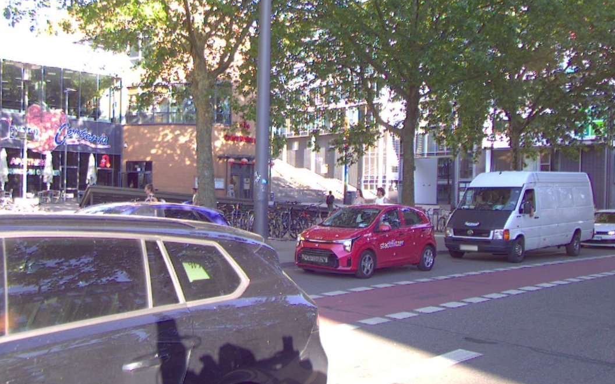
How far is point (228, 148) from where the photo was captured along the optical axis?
4502cm

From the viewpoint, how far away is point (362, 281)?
10.9m

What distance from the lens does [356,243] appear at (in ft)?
38.5

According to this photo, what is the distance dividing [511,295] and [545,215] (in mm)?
8325

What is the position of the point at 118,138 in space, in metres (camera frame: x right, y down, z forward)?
(-15.10, -4.14, 44.50)

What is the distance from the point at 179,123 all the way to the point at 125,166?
563 centimetres

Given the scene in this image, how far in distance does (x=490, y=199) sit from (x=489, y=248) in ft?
6.93

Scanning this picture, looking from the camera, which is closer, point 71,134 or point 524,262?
point 524,262

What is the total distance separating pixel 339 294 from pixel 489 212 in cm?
847

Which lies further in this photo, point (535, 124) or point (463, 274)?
point (535, 124)

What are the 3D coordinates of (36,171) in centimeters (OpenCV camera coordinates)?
(-1962, -147, 3957)

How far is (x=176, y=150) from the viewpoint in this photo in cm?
4403

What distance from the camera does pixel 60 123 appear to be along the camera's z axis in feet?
134

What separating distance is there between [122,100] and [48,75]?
22.5 ft

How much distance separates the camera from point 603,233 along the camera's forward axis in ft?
76.8

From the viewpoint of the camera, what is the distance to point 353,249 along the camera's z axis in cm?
1170

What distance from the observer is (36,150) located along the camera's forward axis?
3941cm

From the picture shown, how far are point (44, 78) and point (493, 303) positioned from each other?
45.0 meters

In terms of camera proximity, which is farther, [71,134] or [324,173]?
[324,173]

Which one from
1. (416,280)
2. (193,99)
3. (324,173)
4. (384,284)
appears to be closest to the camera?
(384,284)

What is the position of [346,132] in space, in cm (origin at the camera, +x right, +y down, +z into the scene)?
(200, -313, 3229)

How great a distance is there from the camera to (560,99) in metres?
35.4

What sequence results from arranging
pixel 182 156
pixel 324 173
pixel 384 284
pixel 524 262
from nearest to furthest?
pixel 384 284
pixel 524 262
pixel 182 156
pixel 324 173
